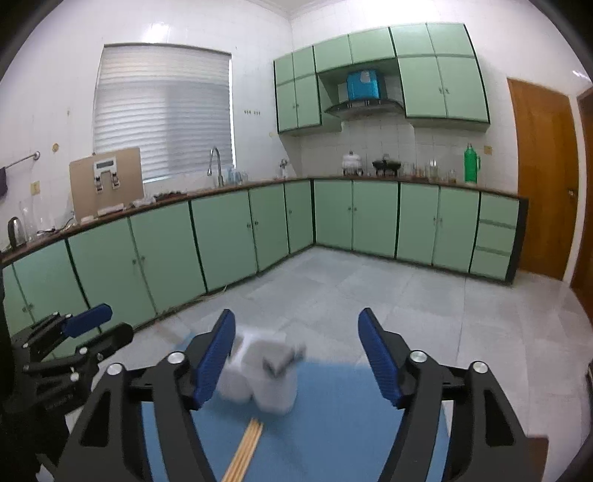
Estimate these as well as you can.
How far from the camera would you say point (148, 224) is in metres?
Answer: 1.2
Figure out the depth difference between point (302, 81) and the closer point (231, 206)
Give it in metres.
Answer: 0.5
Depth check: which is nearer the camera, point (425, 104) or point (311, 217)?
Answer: point (425, 104)
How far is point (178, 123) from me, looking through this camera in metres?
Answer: 1.7
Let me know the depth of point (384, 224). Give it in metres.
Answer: 2.0
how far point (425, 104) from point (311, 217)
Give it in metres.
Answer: 1.7
